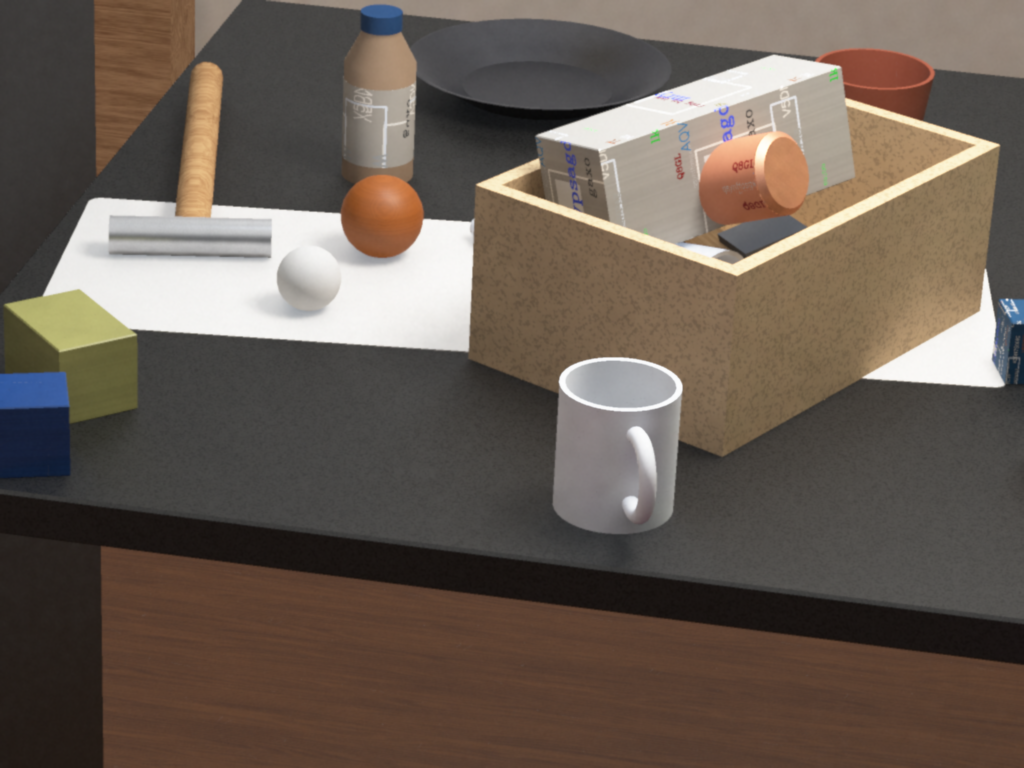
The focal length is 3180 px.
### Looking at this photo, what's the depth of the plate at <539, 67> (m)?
2.53

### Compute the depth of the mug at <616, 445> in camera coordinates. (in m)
1.81

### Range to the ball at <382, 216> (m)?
2.15

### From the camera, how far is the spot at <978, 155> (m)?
2.07

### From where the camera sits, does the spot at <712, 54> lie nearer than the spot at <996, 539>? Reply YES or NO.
NO

